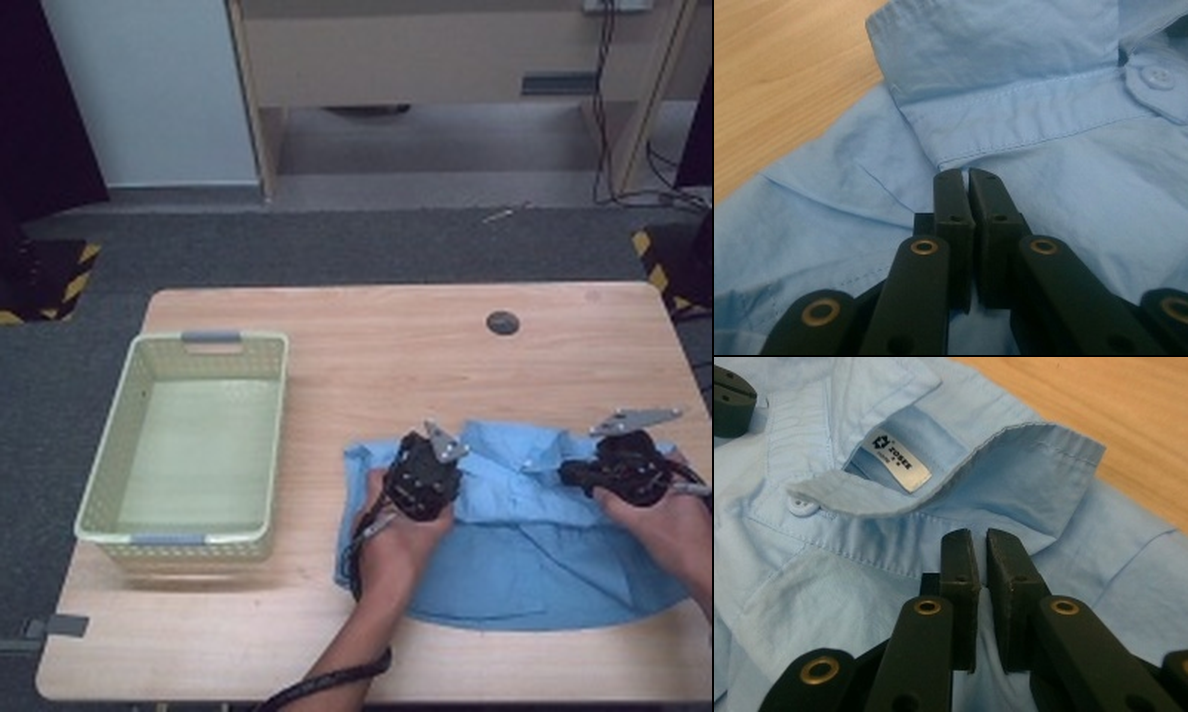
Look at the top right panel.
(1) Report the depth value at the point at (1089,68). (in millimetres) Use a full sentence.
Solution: From the lens, the point at (1089,68) is about 122 millimetres away.
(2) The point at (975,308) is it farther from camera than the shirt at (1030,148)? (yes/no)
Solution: No.
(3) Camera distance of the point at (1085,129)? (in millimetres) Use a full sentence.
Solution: In camera coordinates, the point at (1085,129) has a depth of 106 millimetres.
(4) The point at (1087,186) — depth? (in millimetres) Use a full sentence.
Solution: The camera sees the point at (1087,186) at a depth of 97 millimetres.
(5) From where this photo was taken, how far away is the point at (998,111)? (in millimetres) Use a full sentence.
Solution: Looking through the camera, the point at (998,111) is about 117 millimetres away.
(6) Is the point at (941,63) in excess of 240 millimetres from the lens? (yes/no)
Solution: No.
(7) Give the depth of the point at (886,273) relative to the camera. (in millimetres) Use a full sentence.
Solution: In camera coordinates, the point at (886,273) has a depth of 92 millimetres.
